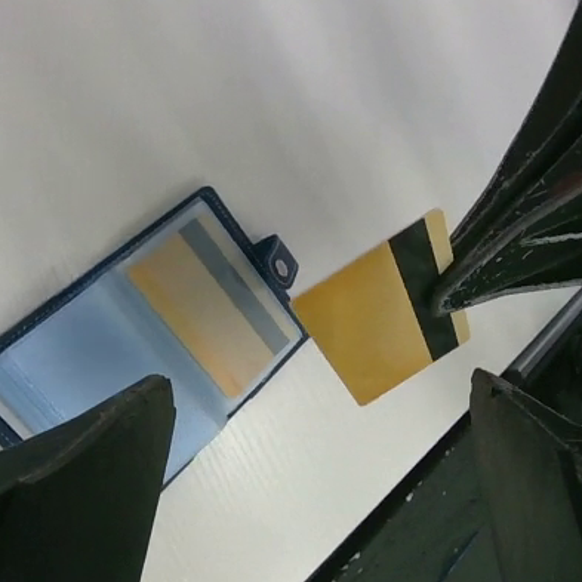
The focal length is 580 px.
Q1. If the camera swivels sideways, in which direction, right or left, does the card holder at (184, 304) get centred before it is lost?
A1. Left

Q2. Would a person facing the camera need to reach to their right to get the card holder at (184, 304)?
A2. Yes

